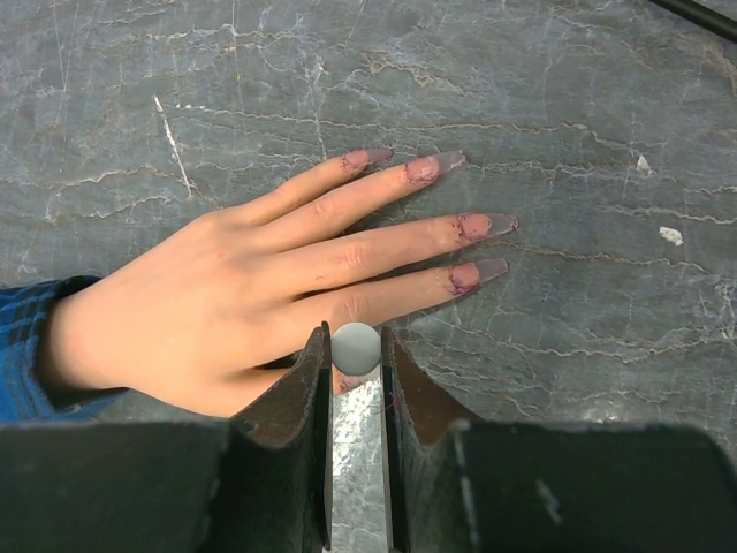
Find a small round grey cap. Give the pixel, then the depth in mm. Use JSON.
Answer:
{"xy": [356, 346], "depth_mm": 132}

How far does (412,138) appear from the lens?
0.627 feet

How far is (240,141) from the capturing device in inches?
8.81

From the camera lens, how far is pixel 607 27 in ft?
0.55

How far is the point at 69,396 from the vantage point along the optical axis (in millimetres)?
194

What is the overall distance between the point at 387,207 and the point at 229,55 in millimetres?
123

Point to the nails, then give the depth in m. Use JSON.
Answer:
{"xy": [502, 224], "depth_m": 0.173}

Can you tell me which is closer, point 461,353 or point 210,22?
point 461,353

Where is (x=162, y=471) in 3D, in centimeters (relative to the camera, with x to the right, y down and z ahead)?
(-1.5, 1.4, 3.3)

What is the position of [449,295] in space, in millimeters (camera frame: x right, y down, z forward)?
(31, 7, 168)

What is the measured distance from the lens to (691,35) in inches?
6.19

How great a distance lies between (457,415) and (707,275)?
12.3 cm

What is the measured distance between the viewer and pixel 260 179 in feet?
0.71

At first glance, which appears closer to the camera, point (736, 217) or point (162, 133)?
point (736, 217)

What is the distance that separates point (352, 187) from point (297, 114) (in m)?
0.06

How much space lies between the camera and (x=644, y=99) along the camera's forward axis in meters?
0.16

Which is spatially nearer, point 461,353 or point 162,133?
point 461,353

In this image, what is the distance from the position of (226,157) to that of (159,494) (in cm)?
21.6

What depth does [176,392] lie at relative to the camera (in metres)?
0.19

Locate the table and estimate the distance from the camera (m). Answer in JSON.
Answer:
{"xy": [553, 69], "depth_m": 0.173}
